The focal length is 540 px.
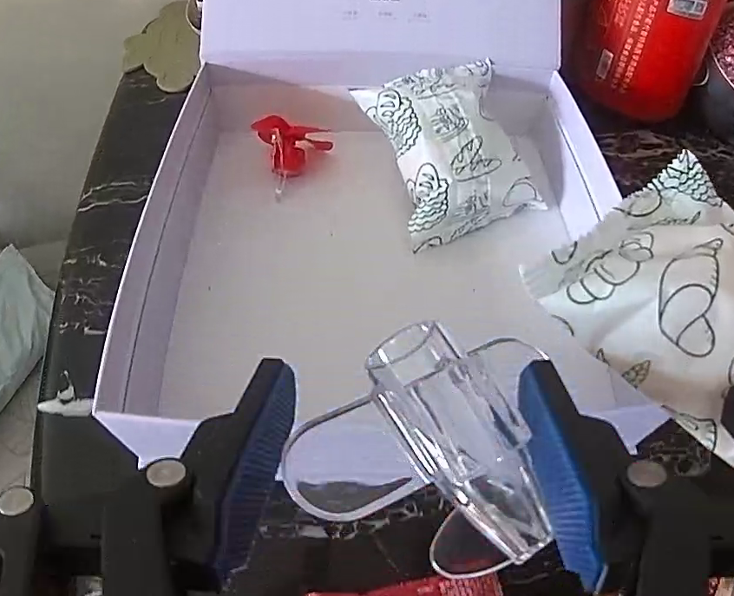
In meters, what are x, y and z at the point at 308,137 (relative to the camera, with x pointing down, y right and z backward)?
(-0.103, -0.039, -0.331)

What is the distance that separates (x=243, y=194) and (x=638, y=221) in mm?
230

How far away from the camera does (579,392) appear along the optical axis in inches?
9.45

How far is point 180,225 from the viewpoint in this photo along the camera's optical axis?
26.2 centimetres

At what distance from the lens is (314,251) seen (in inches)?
11.12

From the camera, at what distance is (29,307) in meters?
0.526

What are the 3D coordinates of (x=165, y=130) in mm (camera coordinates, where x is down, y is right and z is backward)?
(-113, -143, -342)

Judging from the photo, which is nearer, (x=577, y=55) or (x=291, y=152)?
(x=291, y=152)

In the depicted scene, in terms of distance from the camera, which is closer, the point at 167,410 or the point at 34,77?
the point at 167,410

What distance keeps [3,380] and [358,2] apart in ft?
1.726

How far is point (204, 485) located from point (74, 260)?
249 millimetres

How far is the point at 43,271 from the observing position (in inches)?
24.21

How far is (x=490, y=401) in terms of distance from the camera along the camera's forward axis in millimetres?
115

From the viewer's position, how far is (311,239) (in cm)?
28.6

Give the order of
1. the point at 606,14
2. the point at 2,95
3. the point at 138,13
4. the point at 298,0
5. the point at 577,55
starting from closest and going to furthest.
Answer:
the point at 298,0 → the point at 606,14 → the point at 577,55 → the point at 138,13 → the point at 2,95

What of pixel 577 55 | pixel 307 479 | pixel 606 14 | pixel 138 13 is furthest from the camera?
pixel 138 13

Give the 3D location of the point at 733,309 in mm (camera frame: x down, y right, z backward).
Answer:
(5, 78, -95)

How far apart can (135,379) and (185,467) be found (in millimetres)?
140

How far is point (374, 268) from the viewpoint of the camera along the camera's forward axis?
0.277 meters

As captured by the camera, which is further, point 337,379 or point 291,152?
point 291,152

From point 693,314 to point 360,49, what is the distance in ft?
0.838

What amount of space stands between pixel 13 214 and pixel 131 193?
506mm

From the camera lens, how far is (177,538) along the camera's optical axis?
0.071 m
